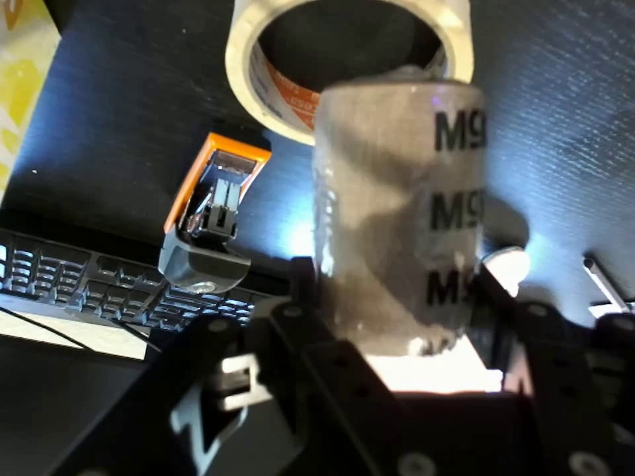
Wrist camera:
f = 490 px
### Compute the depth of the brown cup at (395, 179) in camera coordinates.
13.5 centimetres.

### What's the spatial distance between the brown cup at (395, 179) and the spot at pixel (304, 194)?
Looks like 19.2 centimetres.

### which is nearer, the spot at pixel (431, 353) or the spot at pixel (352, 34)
The spot at pixel (431, 353) is closer to the camera.

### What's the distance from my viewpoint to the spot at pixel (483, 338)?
It's about 14.5 centimetres away.

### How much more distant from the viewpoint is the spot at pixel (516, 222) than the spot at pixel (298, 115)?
By about 11.6 centimetres.

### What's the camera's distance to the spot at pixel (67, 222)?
It's roughly 38.8 centimetres from the lens.

